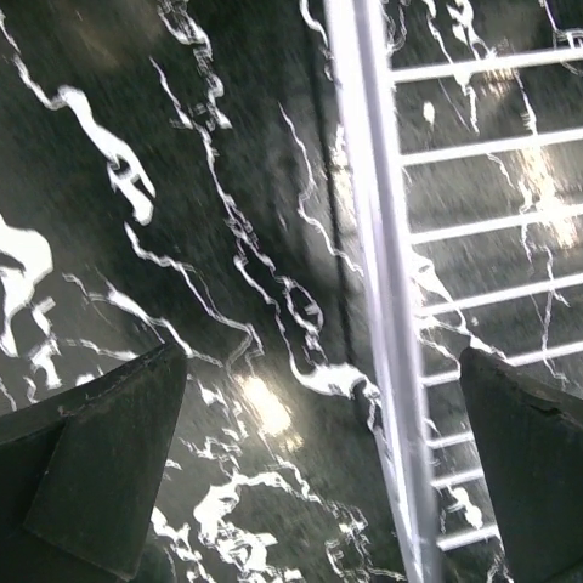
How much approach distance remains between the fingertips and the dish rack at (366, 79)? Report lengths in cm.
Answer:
10.6 cm
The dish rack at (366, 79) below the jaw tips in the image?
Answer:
No
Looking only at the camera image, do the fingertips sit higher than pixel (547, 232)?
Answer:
No
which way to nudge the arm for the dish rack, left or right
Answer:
Right
